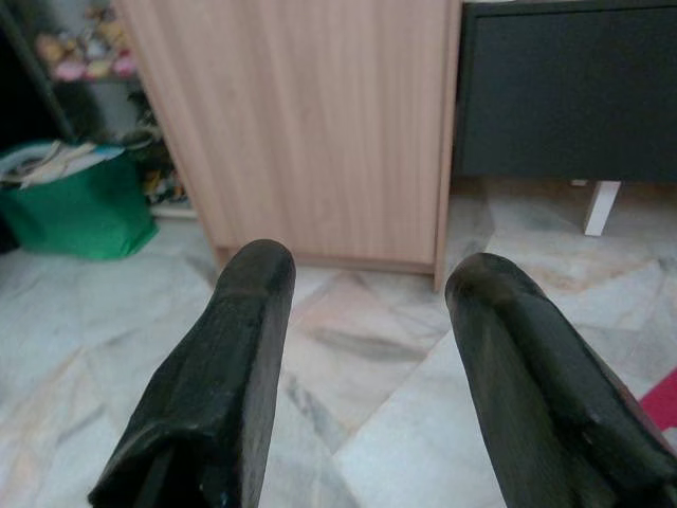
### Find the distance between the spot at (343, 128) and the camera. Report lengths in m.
0.804 m from the camera.

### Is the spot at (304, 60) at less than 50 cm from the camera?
nope

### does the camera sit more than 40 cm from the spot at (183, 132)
yep

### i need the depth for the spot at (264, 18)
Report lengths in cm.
Approximately 70.3 cm.

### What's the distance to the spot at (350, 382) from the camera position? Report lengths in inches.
33.9 in, roughly.

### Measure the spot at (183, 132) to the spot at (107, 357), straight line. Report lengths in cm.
Close to 53.2 cm.

